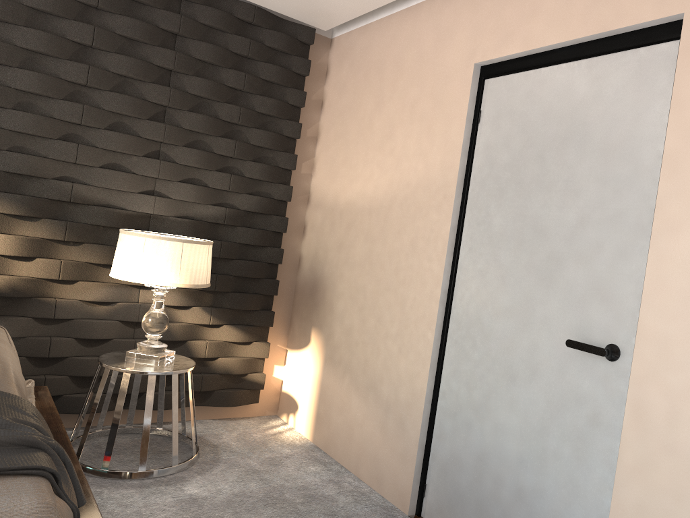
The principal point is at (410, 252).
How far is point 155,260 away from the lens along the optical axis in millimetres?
2725

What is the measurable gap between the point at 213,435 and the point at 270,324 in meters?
0.73

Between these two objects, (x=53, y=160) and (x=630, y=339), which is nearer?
(x=630, y=339)

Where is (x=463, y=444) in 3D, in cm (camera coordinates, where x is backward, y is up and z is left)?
(-256, -83, -23)

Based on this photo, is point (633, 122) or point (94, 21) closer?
point (633, 122)

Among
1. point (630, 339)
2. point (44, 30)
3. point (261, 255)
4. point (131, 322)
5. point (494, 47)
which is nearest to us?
point (630, 339)

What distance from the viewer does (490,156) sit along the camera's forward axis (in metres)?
2.63

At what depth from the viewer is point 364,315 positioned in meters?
3.20

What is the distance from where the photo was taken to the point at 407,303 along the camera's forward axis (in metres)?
2.91

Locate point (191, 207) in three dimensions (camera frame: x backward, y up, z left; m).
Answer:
(-3.40, 0.26, 1.26)

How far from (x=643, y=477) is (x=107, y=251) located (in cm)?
274

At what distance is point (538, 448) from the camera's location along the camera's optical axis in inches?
88.1

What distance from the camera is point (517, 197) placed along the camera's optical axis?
8.11 ft

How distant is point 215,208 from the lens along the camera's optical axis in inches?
136

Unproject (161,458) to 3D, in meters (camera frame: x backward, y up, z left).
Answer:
(-2.95, -1.02, 1.24)

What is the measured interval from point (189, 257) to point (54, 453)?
54.5 inches

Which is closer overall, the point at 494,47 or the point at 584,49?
the point at 584,49

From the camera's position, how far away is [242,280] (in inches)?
143

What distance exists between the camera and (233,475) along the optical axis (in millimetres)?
2882

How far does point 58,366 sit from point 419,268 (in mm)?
1944

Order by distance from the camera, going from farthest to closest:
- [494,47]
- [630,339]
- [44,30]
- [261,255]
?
1. [261,255]
2. [44,30]
3. [494,47]
4. [630,339]

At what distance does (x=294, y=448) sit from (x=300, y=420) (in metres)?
0.29

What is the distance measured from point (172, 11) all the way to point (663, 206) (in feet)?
9.05
